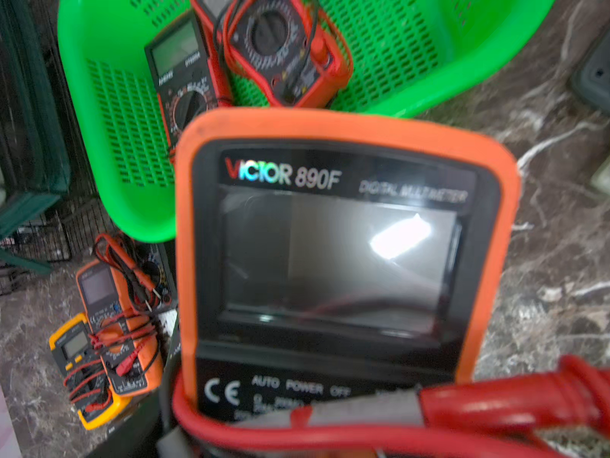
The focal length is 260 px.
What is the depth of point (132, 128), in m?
0.280
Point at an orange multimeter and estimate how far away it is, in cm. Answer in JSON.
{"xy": [124, 329], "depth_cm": 32.4}
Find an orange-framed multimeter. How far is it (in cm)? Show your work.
Pixel: (345, 218)
Opposite edges: (176, 265), (503, 261)
Size in pixels = sqrt((503 - 176)**2 + (265 - 261)**2) = 327 px
True size ~ 7.7 cm
Depth = focal length * true size / size in pixels = 260 * 7.7 / 327 = 6.1 cm
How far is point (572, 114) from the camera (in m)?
0.209
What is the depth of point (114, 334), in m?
0.321
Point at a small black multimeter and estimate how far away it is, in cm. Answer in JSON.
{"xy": [190, 78], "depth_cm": 27.7}
